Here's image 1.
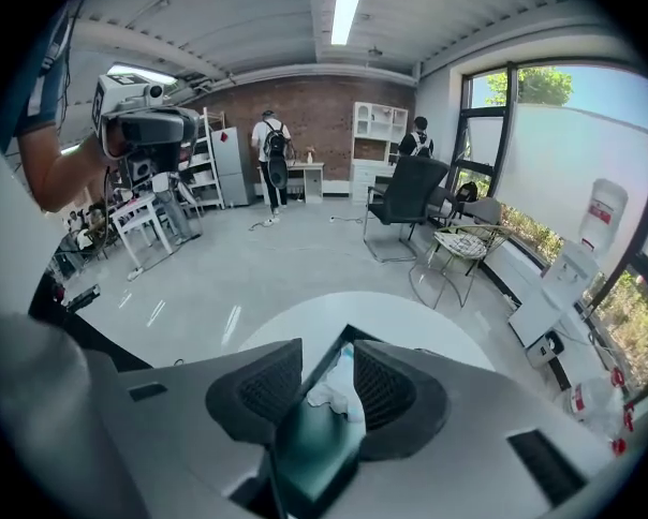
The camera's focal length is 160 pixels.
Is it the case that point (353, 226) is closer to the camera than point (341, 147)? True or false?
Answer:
True
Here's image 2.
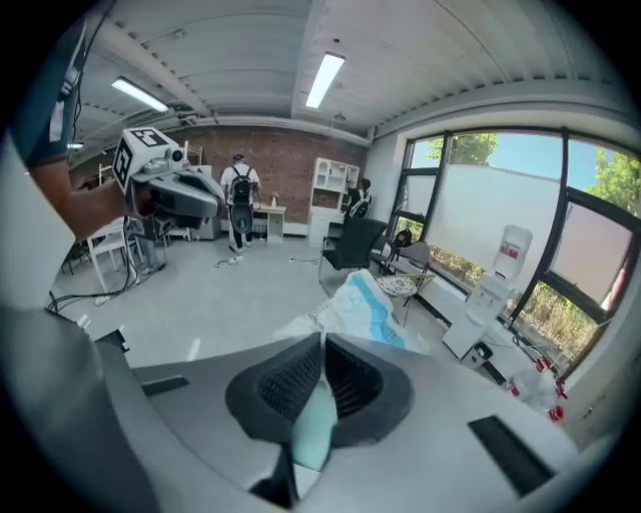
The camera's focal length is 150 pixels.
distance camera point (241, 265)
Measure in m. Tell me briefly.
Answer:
The distance between the lens and point (241, 265) is 2.40 m.
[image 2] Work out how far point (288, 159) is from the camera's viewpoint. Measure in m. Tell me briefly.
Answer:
Relative to the camera, point (288, 159) sits at a depth of 3.48 m.
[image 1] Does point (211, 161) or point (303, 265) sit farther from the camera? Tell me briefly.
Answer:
Of point (211, 161) and point (303, 265), the one farther from the camera is point (211, 161).
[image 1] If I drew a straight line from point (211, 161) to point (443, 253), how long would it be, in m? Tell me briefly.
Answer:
Measured point to point, point (211, 161) and point (443, 253) are 4.55 m apart.
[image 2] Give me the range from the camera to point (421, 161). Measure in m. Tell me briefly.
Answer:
Point (421, 161) is at a depth of 2.56 m.
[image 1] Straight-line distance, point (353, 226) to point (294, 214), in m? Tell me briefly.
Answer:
distance from point (353, 226) to point (294, 214) is roughly 1.12 m
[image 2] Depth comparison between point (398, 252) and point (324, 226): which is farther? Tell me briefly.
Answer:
Of point (398, 252) and point (324, 226), the camera is farther from point (324, 226).
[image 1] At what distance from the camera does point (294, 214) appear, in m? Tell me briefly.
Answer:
From where the picture was taken, point (294, 214) is about 2.88 m away.
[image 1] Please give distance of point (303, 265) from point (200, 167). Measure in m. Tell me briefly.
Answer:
The straight-line distance between point (303, 265) and point (200, 167) is 3.83 m.
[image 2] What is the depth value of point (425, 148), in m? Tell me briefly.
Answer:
In camera coordinates, point (425, 148) has a depth of 2.38 m.
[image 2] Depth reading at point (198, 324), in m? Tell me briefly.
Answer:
From the lens, point (198, 324) is about 1.19 m away.
